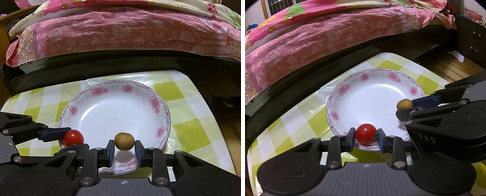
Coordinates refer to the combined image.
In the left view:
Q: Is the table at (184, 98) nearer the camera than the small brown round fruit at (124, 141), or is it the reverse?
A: The small brown round fruit.
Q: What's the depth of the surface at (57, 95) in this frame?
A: 0.29 m.
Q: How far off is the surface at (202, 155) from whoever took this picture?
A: 0.16 m.
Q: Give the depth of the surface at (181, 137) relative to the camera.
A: 0.19 m.
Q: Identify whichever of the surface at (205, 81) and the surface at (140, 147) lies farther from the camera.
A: The surface at (205, 81).
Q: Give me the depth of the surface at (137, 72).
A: 0.31 m.
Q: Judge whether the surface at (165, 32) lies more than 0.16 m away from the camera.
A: Yes.
